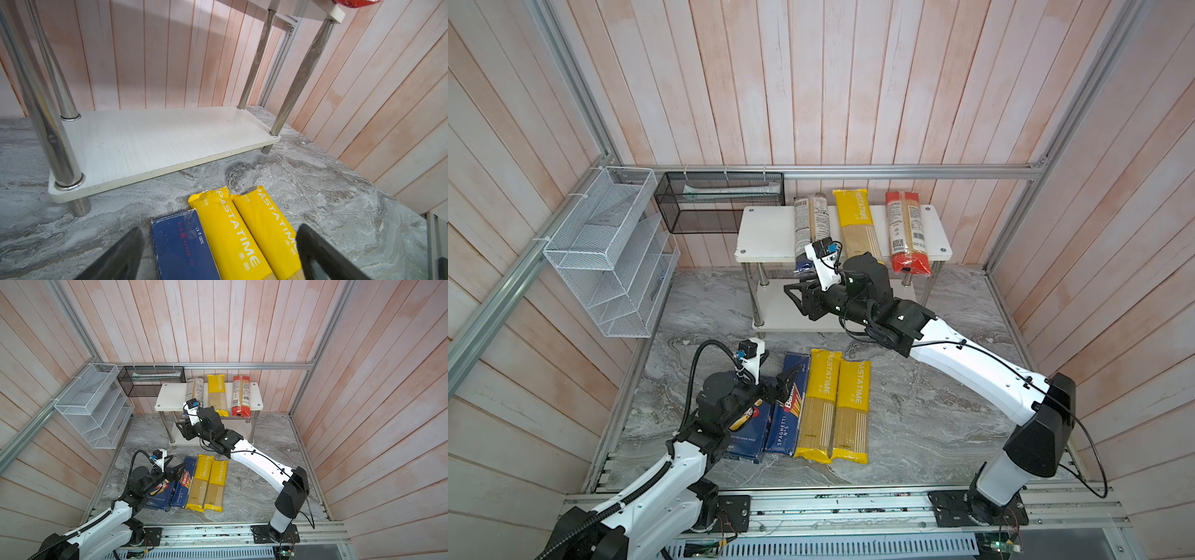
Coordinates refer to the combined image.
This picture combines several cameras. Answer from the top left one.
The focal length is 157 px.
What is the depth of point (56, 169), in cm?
18.0
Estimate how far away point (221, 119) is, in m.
0.461
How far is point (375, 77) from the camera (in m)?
0.547
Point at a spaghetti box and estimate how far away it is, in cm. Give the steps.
Position in the image: (179, 244)
Opposite edges: (155, 255), (207, 244)
Span in pixels = sqrt((207 - 155)^2 + (255 - 244)^2) = 53 px
Real span ≈ 6.9 cm
Depth = focal length * real span / span in pixels = 157 * 6.9 / 53 = 20.4 cm
